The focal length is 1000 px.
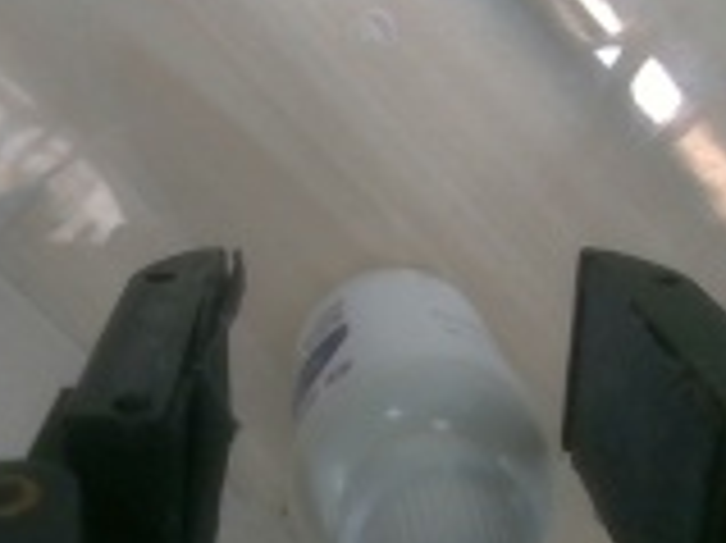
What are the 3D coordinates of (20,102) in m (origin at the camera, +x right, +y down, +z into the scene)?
(-0.054, -0.026, 0.152)

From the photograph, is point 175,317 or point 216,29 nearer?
point 175,317

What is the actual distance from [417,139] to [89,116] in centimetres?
5.2

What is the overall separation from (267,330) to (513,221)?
44mm

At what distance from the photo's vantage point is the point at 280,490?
0.563ft

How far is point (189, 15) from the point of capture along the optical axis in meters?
0.151

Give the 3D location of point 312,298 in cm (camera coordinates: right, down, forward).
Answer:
(-0.8, 0.4, 16.4)

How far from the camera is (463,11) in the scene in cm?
15.4

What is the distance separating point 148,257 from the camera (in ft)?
0.524

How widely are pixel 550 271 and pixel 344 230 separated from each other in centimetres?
3.5

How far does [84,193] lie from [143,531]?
0.313 feet

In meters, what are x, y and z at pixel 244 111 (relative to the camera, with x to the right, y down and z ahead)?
(-0.019, -0.025, 0.155)

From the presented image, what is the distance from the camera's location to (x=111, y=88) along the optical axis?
15.3 cm

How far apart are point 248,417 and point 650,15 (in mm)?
92

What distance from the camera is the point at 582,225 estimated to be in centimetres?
16.4

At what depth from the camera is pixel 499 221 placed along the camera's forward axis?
0.163 meters

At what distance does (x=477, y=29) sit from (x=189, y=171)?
0.165 ft

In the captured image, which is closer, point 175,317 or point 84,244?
point 175,317

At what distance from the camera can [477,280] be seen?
0.165m

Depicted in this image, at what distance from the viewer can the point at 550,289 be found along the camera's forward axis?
0.167 metres
